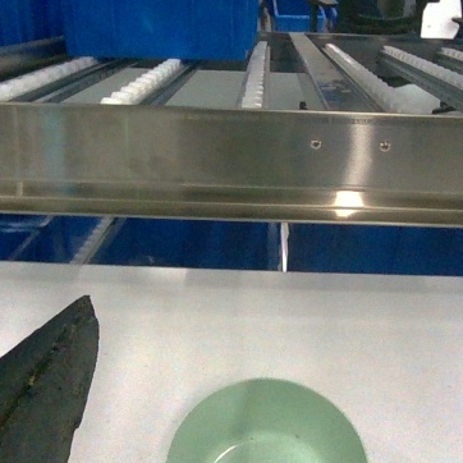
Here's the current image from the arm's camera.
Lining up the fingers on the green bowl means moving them 1.0 cm to the left and 25.6 cm down.
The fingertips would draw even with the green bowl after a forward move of 14.3 cm.
